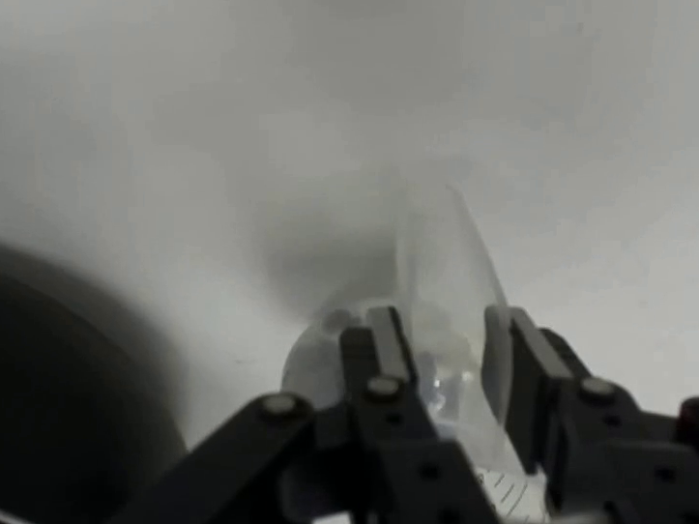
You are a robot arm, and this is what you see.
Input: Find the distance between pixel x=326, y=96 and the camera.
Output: Around 0.233 meters.
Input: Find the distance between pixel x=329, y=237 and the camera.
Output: Around 0.262 meters.
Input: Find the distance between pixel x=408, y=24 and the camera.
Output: Around 0.224 meters.
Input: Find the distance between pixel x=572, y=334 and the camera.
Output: Around 0.308 meters.
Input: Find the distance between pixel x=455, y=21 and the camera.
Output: Around 0.226 meters.
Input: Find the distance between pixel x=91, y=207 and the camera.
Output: Around 0.242 meters.
